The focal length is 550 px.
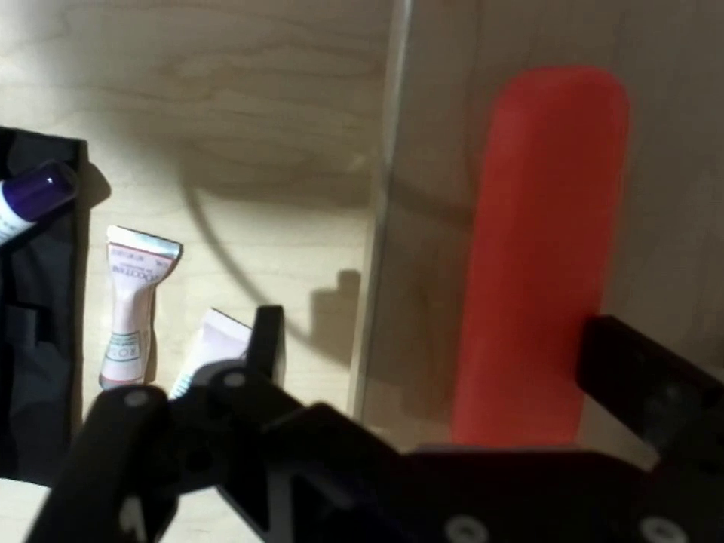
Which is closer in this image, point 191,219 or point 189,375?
point 191,219

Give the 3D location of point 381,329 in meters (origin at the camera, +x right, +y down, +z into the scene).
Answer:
(0.006, 0.018, 0.169)

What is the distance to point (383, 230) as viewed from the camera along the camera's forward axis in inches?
6.28

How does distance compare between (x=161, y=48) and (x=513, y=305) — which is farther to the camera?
(x=161, y=48)

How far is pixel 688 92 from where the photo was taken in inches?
6.08

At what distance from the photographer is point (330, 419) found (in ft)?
0.310

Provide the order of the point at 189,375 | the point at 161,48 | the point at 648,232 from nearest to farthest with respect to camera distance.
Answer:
the point at 648,232 → the point at 161,48 → the point at 189,375

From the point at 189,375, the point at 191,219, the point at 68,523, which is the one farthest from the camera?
the point at 189,375

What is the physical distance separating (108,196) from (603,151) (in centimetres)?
18.4

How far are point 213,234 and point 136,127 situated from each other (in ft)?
0.170

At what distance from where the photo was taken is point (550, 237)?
5.51 inches

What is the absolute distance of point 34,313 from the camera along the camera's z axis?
225 mm

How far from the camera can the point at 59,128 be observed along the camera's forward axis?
213mm

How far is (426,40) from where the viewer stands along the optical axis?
14.3 cm

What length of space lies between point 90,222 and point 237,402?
156 mm

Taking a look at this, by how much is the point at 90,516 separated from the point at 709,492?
8.7 centimetres

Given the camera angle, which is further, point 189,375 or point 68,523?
point 189,375

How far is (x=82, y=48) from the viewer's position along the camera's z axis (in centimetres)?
20.5

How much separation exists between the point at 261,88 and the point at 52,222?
0.100 metres

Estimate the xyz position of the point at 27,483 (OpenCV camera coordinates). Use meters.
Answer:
(-0.166, 0.105, 0.265)

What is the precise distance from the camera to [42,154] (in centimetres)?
21.0

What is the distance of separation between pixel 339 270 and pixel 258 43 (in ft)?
0.320

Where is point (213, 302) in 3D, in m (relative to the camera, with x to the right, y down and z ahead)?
(-0.066, 0.014, 0.243)
